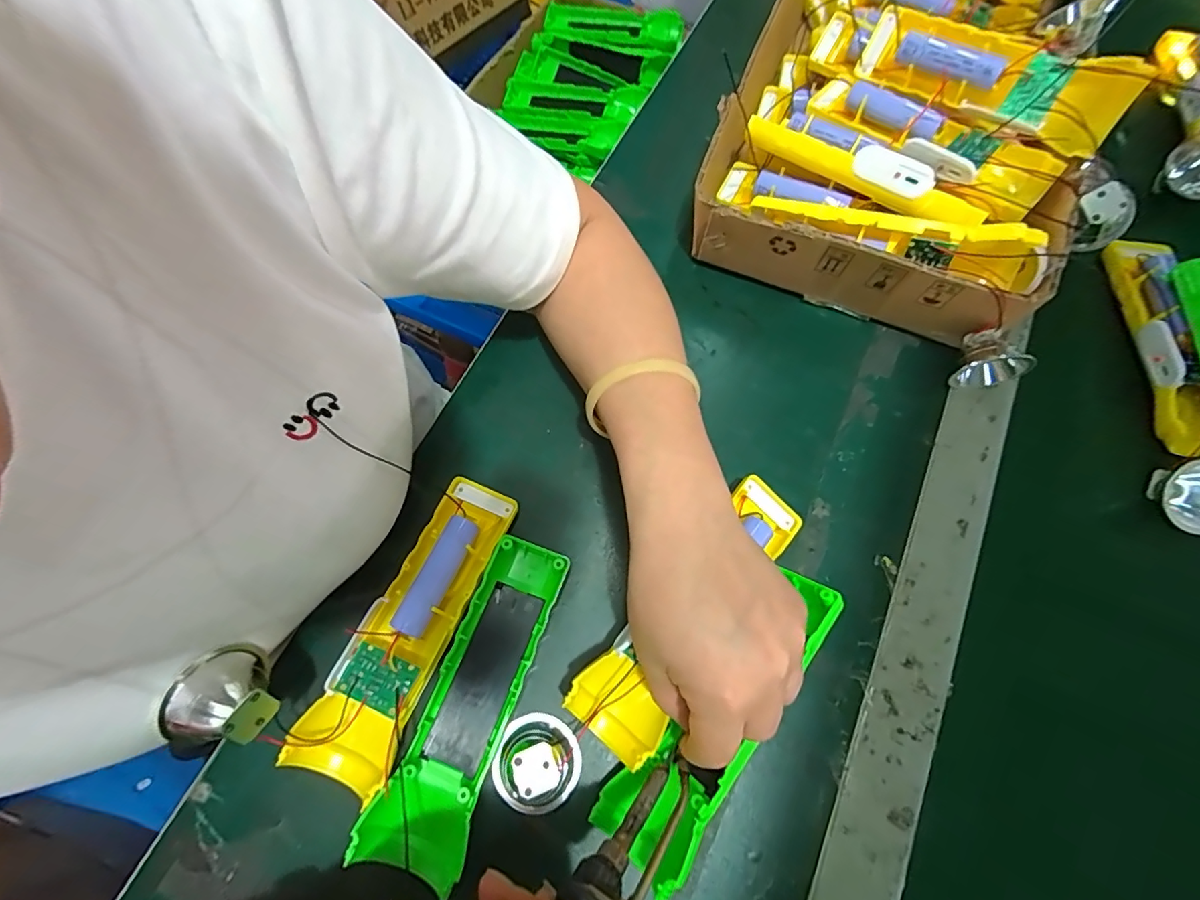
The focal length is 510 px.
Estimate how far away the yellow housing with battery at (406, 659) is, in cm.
27.9
